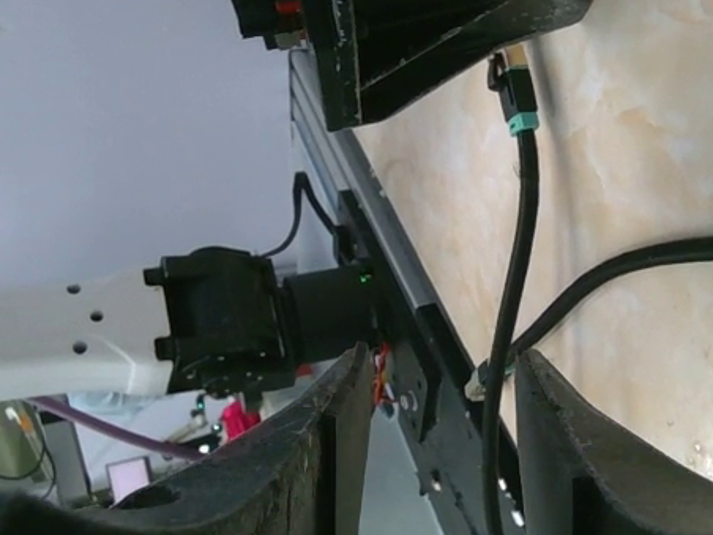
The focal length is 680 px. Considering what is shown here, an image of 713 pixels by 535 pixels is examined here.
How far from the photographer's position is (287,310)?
452 mm

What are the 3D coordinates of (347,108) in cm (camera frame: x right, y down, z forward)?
(-0.2, -4.2, 18.1)

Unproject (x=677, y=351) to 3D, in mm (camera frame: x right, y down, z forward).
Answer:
(93, 24, 187)

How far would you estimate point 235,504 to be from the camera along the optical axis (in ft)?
0.230

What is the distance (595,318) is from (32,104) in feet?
1.923

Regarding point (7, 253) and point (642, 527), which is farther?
point (7, 253)

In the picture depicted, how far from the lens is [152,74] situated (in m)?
0.666

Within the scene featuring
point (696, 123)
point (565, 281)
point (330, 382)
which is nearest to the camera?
point (330, 382)

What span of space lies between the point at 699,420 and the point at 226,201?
2.123ft

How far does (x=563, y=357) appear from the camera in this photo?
0.835 ft

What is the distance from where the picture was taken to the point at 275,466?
85 millimetres

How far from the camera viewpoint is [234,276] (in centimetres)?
43.8

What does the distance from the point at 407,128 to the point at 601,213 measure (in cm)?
19.4

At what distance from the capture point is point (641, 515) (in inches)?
2.39

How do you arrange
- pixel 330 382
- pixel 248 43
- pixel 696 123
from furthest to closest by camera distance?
pixel 248 43, pixel 696 123, pixel 330 382

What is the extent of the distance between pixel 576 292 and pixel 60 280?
0.666 m

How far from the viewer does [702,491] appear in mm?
71

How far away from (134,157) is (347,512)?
0.659 metres

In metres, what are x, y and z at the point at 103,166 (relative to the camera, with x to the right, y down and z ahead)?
(-0.243, -0.099, 0.709)

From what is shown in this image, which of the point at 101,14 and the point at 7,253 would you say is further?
the point at 7,253

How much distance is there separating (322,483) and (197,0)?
2.034ft

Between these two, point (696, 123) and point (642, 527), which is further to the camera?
point (696, 123)

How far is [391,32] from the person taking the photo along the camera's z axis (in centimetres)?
17.7
